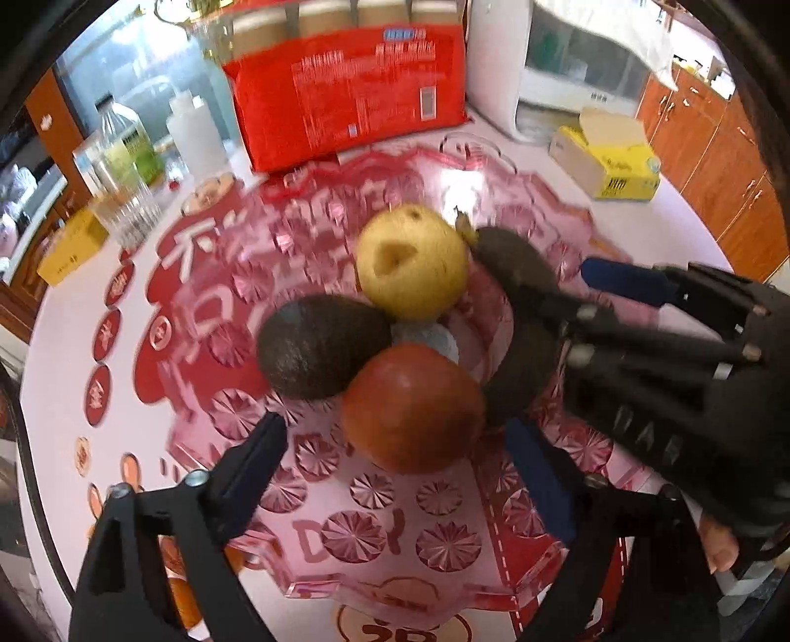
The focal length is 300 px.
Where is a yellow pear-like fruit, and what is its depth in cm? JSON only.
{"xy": [413, 259], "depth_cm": 15.9}
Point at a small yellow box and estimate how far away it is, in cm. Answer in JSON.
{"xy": [610, 159], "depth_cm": 23.7}
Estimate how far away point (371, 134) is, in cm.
29.9
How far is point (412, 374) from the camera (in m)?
0.128
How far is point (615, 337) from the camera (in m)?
0.072
